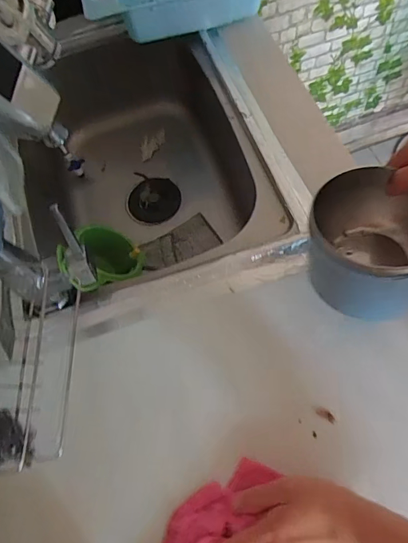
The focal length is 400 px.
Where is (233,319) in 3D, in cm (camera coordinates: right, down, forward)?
(3.6, 5.8, 49.0)

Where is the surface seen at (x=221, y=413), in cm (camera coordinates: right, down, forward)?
(2.0, 15.5, 45.0)

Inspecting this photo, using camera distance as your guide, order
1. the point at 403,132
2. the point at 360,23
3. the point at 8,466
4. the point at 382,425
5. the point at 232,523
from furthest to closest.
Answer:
1. the point at 403,132
2. the point at 360,23
3. the point at 382,425
4. the point at 232,523
5. the point at 8,466

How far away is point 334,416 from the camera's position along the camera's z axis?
0.439 meters

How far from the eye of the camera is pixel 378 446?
1.396 ft

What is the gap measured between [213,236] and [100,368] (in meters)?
0.357

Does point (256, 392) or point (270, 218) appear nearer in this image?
point (256, 392)

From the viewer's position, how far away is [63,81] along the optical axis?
2.594ft

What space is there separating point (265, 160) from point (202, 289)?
0.730 feet

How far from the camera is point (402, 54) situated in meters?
1.204

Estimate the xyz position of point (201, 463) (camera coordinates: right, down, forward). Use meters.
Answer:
(-0.003, 0.200, 0.433)

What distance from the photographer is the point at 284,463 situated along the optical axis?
0.426 metres

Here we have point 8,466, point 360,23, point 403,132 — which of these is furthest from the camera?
point 403,132

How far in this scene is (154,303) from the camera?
0.509 metres

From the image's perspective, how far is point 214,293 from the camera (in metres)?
0.507

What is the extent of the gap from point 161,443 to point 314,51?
3.538ft

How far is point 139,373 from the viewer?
1.559 ft

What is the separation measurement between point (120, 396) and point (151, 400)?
0.036 metres

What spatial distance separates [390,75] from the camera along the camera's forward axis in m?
1.271

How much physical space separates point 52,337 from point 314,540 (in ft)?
1.142

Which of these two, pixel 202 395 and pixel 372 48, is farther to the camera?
pixel 372 48

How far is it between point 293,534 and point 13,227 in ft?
1.491

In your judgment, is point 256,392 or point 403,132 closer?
point 256,392
